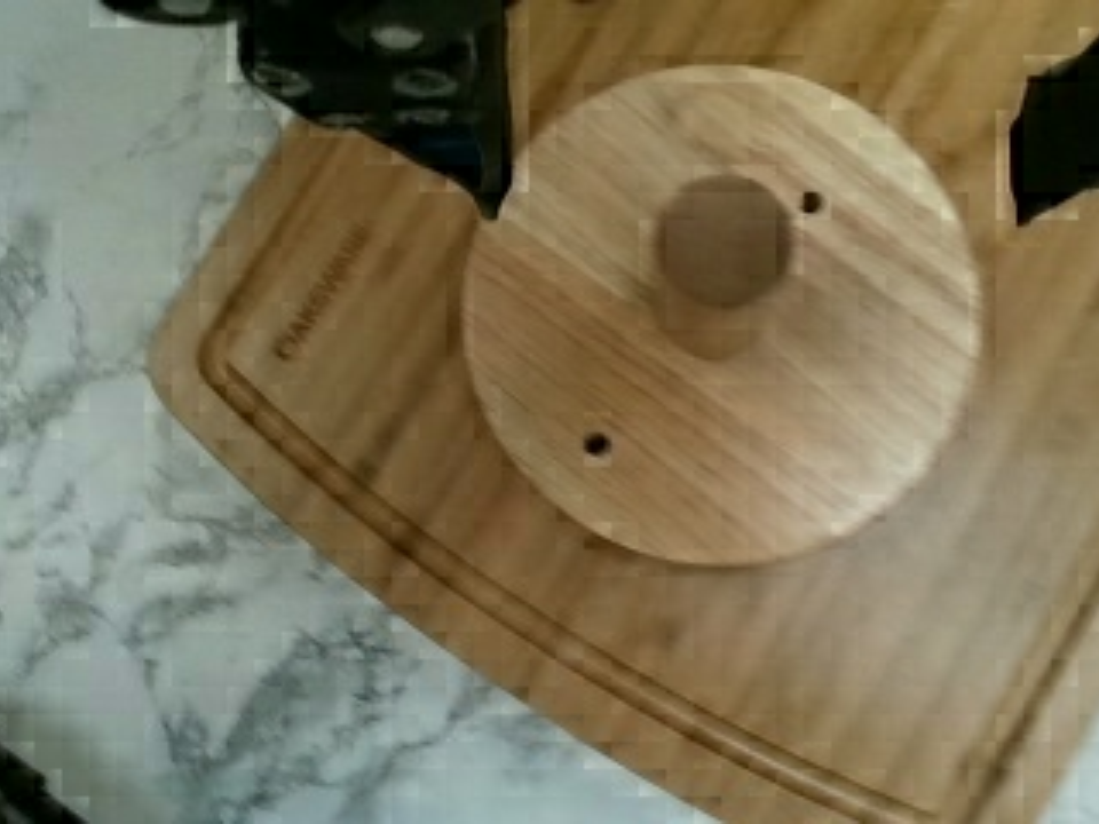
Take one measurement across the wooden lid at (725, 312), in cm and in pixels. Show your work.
Actual span ≈ 14.1 cm
Opposite edges: (605, 533), (844, 96)
Span in pixels = √((844 − 605)² + (533 − 96)²) = 498 px
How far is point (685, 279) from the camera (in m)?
0.232
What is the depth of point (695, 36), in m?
0.334
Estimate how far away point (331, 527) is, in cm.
32.4
